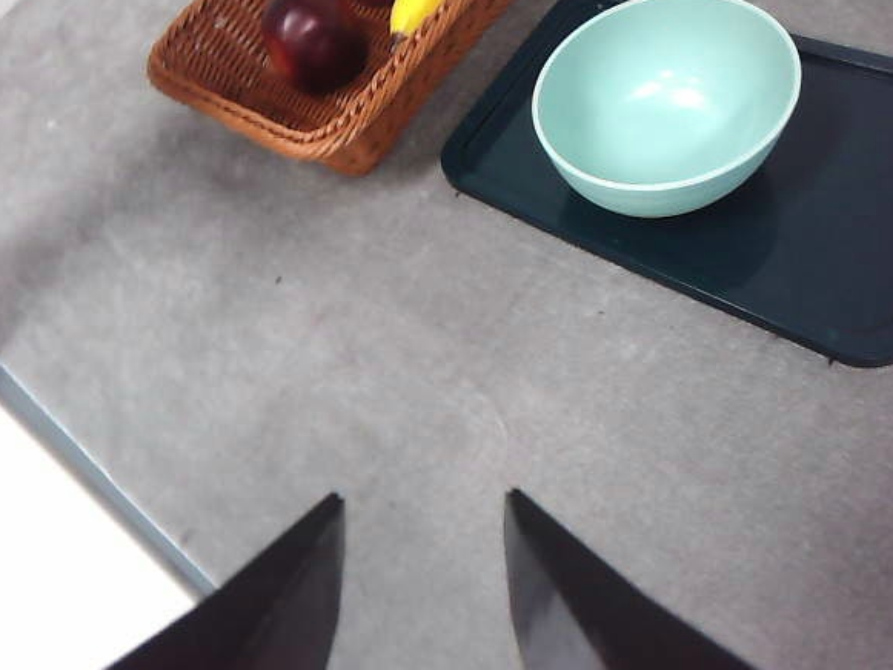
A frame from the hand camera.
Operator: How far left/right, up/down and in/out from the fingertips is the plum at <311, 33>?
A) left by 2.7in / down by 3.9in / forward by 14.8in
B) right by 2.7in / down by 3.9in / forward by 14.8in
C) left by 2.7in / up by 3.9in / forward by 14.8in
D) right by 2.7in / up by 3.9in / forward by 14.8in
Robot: C)
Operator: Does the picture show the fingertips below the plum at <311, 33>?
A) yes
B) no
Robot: A)
